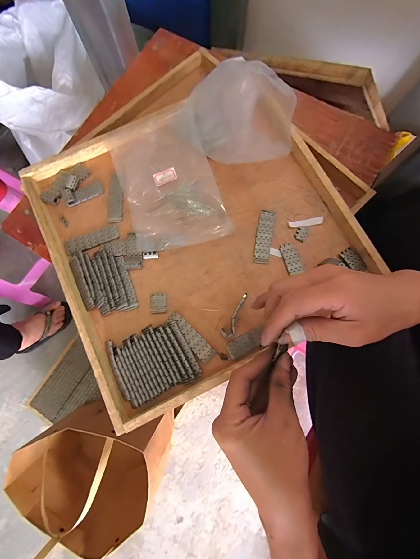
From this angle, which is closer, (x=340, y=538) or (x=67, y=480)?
(x=340, y=538)

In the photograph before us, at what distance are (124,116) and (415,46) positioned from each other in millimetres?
784

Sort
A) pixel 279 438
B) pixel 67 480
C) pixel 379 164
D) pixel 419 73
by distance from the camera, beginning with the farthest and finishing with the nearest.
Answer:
1. pixel 419 73
2. pixel 67 480
3. pixel 379 164
4. pixel 279 438

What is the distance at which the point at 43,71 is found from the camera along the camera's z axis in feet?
2.30

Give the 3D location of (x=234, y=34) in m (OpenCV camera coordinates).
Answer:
(0.078, -0.795, 0.777)

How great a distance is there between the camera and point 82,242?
0.36m

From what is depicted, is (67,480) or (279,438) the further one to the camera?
(67,480)

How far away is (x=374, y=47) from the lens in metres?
0.66

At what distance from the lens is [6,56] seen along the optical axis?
631 millimetres

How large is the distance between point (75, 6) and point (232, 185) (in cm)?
41.0

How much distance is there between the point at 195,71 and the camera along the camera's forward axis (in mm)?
440

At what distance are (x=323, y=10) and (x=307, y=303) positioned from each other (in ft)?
2.93

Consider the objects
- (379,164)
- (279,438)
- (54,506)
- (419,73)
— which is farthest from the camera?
(419,73)

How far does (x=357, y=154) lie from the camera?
0.41 meters

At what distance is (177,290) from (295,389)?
457 mm

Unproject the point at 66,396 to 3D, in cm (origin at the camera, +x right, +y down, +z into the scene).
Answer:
(-41.8, 34.2, 70.1)

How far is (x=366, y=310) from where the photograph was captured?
0.565 feet

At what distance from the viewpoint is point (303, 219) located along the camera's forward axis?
35.4 centimetres

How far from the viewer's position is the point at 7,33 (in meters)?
0.62

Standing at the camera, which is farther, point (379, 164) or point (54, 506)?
point (54, 506)

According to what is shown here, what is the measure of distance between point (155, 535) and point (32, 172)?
105.3 centimetres

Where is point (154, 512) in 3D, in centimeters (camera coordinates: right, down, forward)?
(-17.7, 74.3, 76.3)

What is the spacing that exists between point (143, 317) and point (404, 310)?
28.5 centimetres
